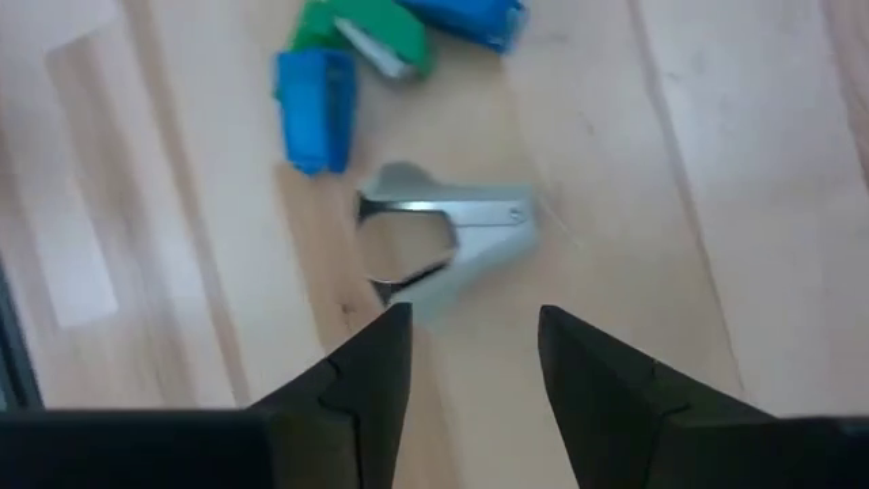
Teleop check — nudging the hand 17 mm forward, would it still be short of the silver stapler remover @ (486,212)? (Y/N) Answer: Y
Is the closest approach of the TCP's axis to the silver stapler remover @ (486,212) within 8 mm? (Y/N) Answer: N
